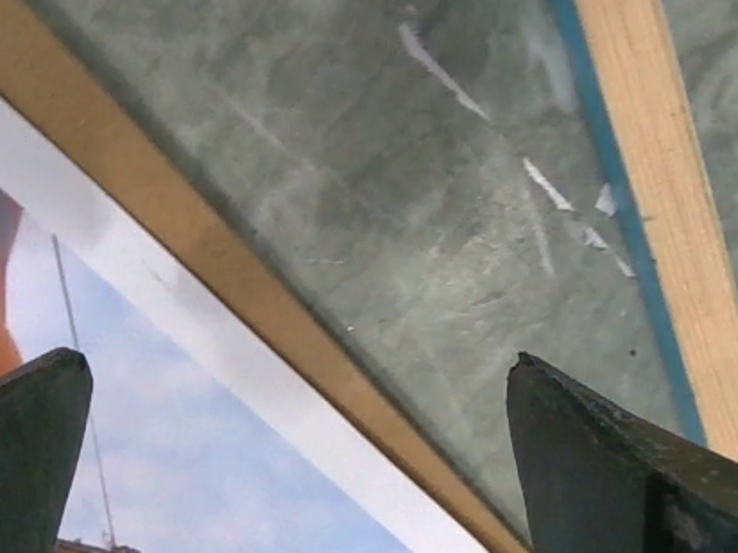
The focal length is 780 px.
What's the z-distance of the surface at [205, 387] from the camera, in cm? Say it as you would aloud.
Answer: Nineteen centimetres.
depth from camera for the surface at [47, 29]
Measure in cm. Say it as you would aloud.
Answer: Fifteen centimetres.
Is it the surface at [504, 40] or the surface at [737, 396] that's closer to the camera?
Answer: The surface at [504, 40].
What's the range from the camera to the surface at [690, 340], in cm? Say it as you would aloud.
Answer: Twenty centimetres.
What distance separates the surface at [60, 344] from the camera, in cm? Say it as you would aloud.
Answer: Eighteen centimetres.
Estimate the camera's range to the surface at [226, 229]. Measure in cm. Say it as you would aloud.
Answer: Seventeen centimetres.
